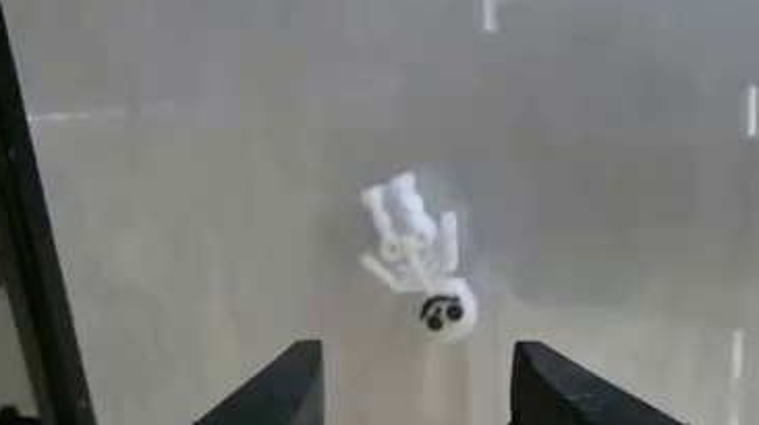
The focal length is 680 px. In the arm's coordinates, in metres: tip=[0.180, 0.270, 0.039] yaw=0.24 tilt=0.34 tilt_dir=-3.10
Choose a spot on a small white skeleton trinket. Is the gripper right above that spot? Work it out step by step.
Small white skeleton trinket: at (419, 266)
Going straight down, the gripper lands at: (474, 312)
Offset right in the image ~ -0.012 m
Offset up in the image ~ 0.009 m
Image right, in the arm's axes = (cos(yaw), sin(yaw)) = (cos(0.24), sin(0.24)) = (0.971, 0.238)
Image up, in the arm's axes = (-sin(yaw), cos(yaw)) = (-0.238, 0.971)
Move = offset right * image right + offset up * image up = -0.012 * (0.971, 0.238) + 0.009 * (-0.238, 0.971) = (-0.014, 0.006) m
Goal = tip + move = (0.180, 0.270) + (-0.014, 0.006) = (0.166, 0.276) m
Distance to move = sqrt((-0.014)**2 + 0.006**2) = 0.015 m
Lined up (within 0.02 m)? 0.015 < 0.02, so yes
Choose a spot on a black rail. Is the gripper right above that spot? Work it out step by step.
Black rail: at (11, 208)
Going straight down, the gripper lands at: (474, 312)
Offset right in the image ~ -0.111 m
Offset up in the image ~ 0.016 m
Image right, in the arm's axes = (cos(yaw), sin(yaw)) = (cos(0.24), sin(0.24)) = (0.971, 0.238)
Image up, in the arm's axes = (-sin(yaw), cos(yaw)) = (-0.238, 0.971)
Move = offset right * image right + offset up * image up = -0.111 * (0.971, 0.238) + 0.016 * (-0.238, 0.971) = (-0.112, -0.011) m
Goal = tip + move = (0.180, 0.270) + (-0.112, -0.011) = (0.068, 0.259) m
Distance to move = sqrt((-0.112)**2 + (-0.011)**2) = 0.113 m
Lined up (within 0.02 m)? 0.113 >= 0.02, so no
